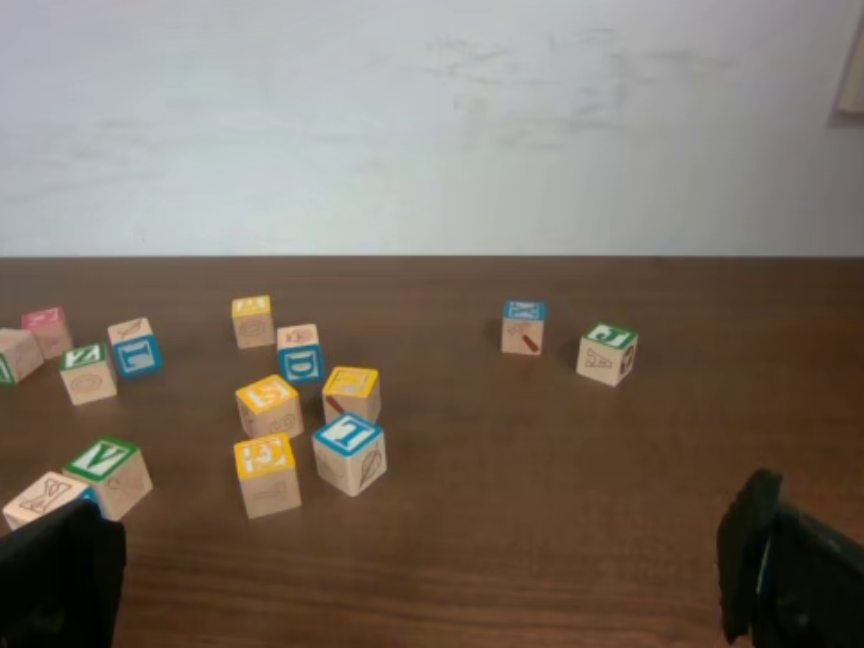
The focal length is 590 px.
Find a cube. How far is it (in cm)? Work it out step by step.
Pixel: (350, 440)
Edges: (320, 476), (381, 427)
Apparent size = sqrt((381 - 320)**2 + (476 - 427)**2) = 78 px
Physical size ~ 4.5 cm
Distance from the camera = focal length * physical size / apparent size = 590 * 4.5 / 78 = 34.0 cm
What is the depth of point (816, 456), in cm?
34.4
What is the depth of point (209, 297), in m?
0.565
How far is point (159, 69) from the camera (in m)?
0.562
